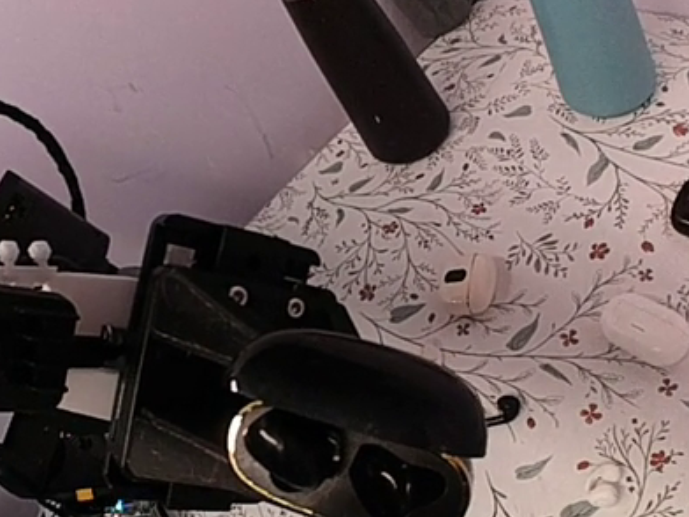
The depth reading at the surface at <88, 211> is 0.67 m.
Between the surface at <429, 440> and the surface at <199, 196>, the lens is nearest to the surface at <429, 440>.
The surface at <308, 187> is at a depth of 0.70 m.
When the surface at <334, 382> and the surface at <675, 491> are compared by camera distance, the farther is the surface at <675, 491>.
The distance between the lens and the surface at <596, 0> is 0.43 m.
